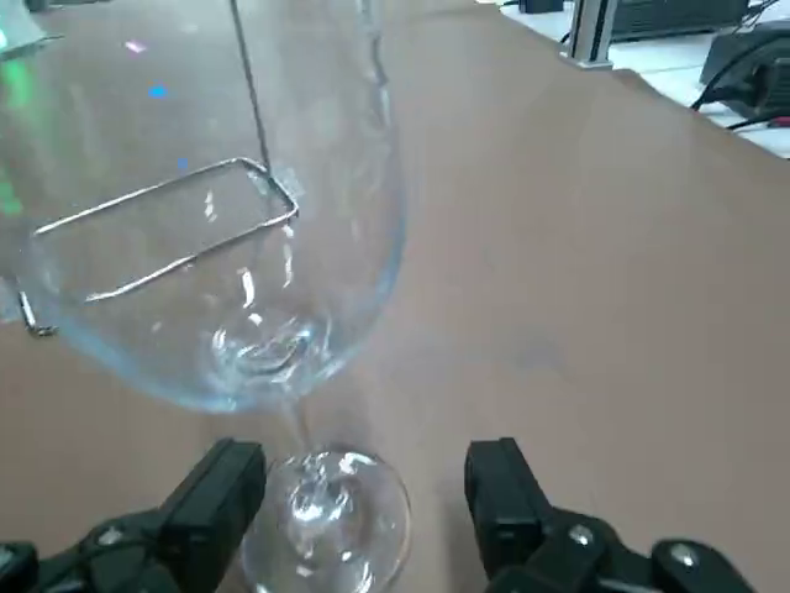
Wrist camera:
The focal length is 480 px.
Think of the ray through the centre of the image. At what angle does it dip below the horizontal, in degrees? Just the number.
40
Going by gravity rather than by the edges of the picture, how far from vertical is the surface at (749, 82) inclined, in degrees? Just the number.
14
